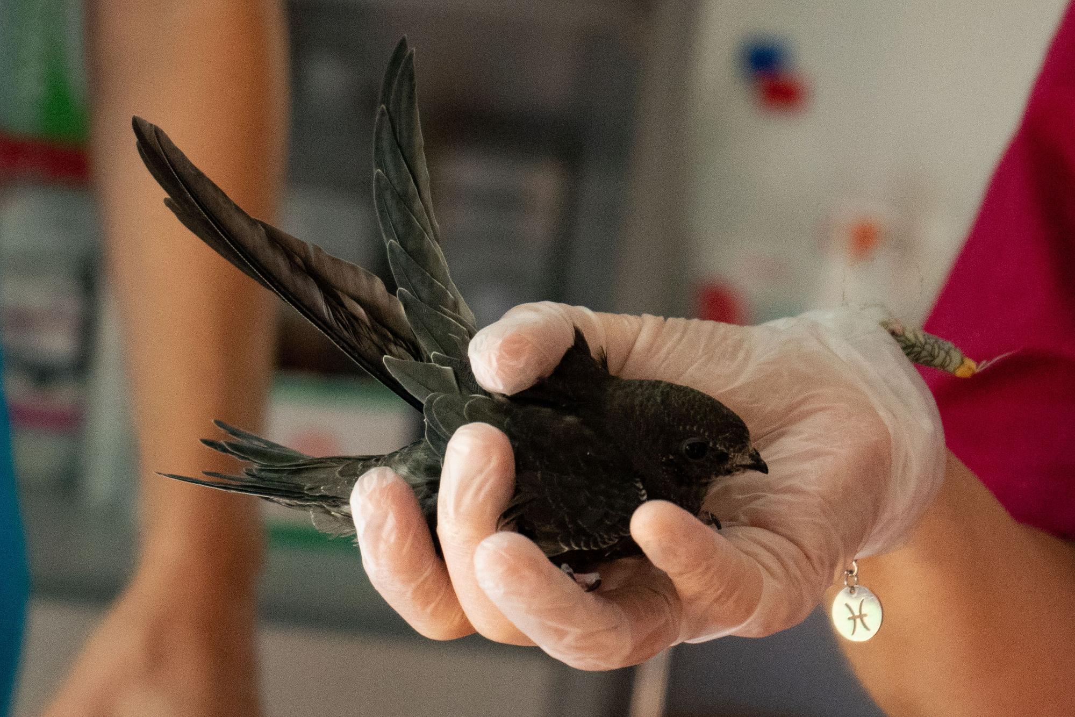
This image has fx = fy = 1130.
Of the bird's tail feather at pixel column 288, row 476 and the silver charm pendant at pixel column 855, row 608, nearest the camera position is the bird's tail feather.
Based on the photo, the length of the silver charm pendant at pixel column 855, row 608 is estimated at 25 mm.
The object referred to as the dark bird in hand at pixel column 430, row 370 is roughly 167 mm long.
